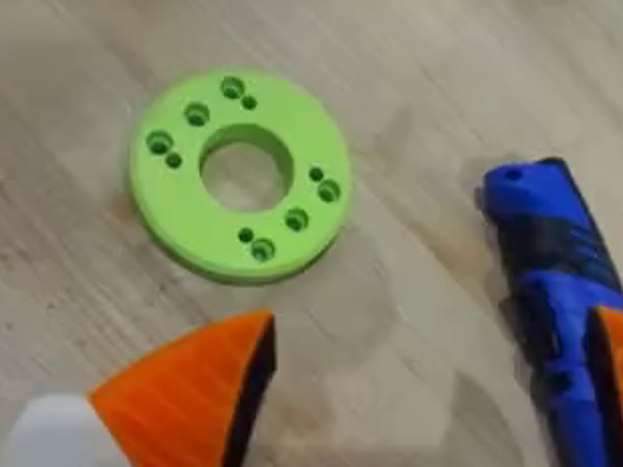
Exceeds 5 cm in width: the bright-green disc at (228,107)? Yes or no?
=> yes
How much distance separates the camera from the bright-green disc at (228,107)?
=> 0.299 m
